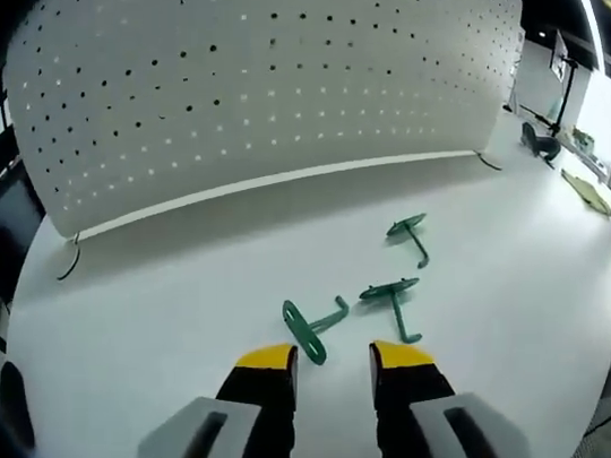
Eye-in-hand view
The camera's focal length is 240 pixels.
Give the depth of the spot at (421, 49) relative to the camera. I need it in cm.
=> The distance between the lens and the spot at (421, 49) is 19.6 centimeters.
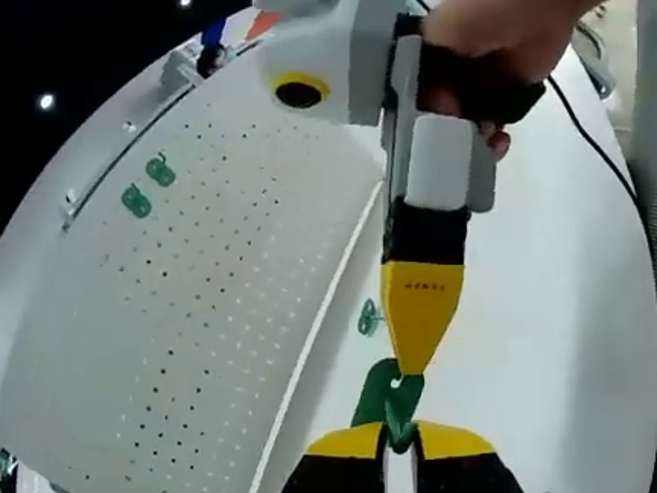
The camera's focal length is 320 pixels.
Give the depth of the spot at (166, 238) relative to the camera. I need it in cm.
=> The distance between the lens and the spot at (166, 238) is 37.1 centimeters.
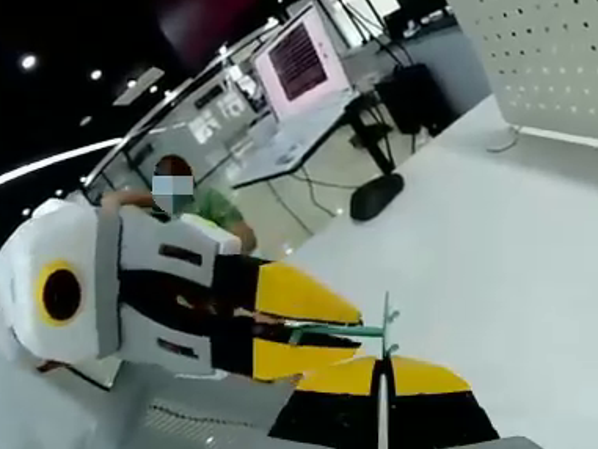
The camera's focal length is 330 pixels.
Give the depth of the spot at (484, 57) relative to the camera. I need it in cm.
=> The distance between the lens and the spot at (484, 57) is 35.1 centimeters.
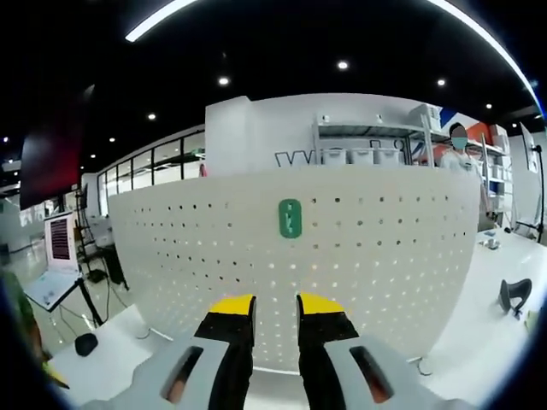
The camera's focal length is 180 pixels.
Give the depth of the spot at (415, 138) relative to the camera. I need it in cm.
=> The distance between the lens and the spot at (415, 138) is 202.4 centimeters.
